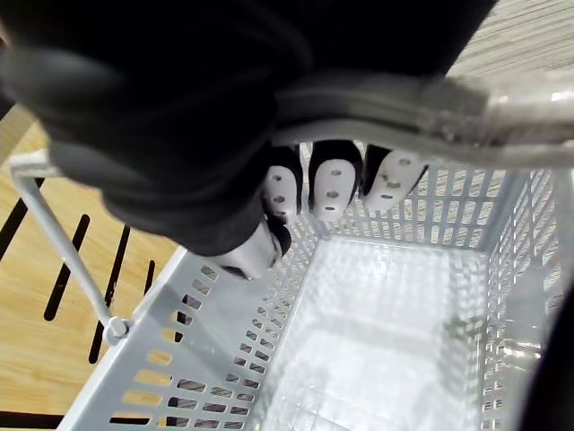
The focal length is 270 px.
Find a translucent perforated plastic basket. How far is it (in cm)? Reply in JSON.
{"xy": [389, 322], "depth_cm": 30.2}
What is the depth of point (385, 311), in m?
0.31
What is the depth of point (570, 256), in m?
0.13
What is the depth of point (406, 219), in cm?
31.0
